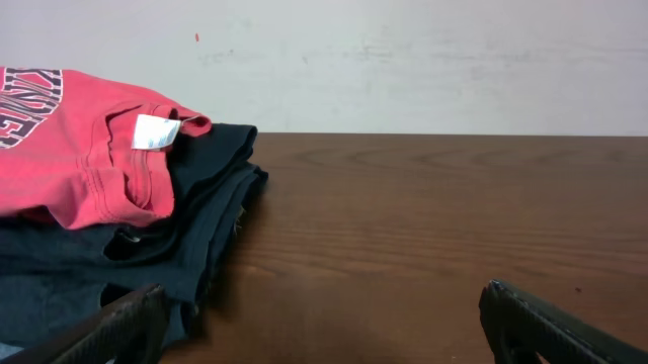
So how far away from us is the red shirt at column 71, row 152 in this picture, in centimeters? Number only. 24.3
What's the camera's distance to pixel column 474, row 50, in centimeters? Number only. 54.5
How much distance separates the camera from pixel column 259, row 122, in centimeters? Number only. 61.1
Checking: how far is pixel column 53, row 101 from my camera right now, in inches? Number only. 11.3
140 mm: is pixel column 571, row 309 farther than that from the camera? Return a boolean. True
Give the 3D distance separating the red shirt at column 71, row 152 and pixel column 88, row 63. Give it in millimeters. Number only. 425
